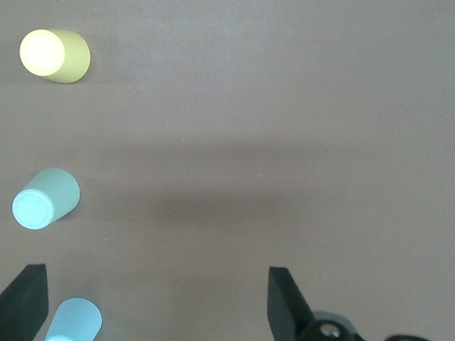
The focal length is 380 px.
Would the light blue cup at pixel (51, 195) make it through a 3 cm-wide passage?
A) Yes
B) No
B

What's the camera depth reading for the yellow cup at pixel (53, 54)?
A) 67 cm
B) 46 cm
B

What's your best estimate of how long the light blue cup at pixel (51, 195) is?
A) 10 cm
B) 5 cm
C) 19 cm
A

width check, the yellow cup at pixel (53, 54) vs 3 cm: is it wider
A) Yes
B) No
A

